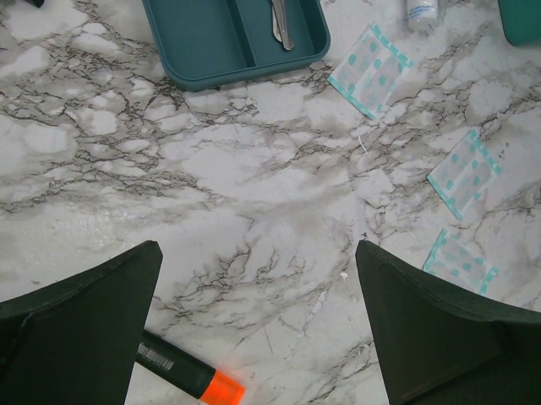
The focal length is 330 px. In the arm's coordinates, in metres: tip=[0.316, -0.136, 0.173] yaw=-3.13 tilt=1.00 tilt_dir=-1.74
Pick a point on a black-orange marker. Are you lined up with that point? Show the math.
Black-orange marker: at (190, 375)
Spot straight below the gripper: (218, 243)
Error right in the image ≈ -0.022 m
Error up in the image ≈ -0.110 m
Image right, in the arm's axes = (cos(yaw), sin(yaw)) = (cos(-3.13), sin(-3.13)) = (-1.000, -0.012)
Image up, in the arm's axes = (-sin(yaw), cos(yaw)) = (0.012, -1.000)
Move = error right * image right + error up * image up = -0.022 * (-1.000, -0.012) + (-0.110) * (0.012, -1.000) = (0.021, 0.110) m
New position = tip + move = (0.316, -0.136) + (0.021, 0.110) = (0.337, -0.026) m
Length of the move = sqrt(0.021^2 + 0.110^2) = 0.112 m
Lined up (within 0.02 m)? 0.112 >= 0.02, so no
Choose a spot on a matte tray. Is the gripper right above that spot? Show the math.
Matte tray: at (215, 42)
Spot straight below the gripper: (218, 243)
Error right in the image ≈ -0.008 m
Error up in the image ≈ 0.186 m
Image right, in the arm's axes = (cos(yaw), sin(yaw)) = (cos(-3.13), sin(-3.13)) = (-1.000, -0.012)
Image up, in the arm's axes = (-sin(yaw), cos(yaw)) = (0.012, -1.000)
Move = error right * image right + error up * image up = -0.008 * (-1.000, -0.012) + 0.186 * (0.012, -1.000) = (0.010, -0.186) m
New position = tip + move = (0.316, -0.136) + (0.010, -0.186) = (0.326, -0.322) m
Length of the move = sqrt(0.010^2 + (-0.186)^2) = 0.186 m
Lined up (within 0.02 m)? 0.186 >= 0.02, so no
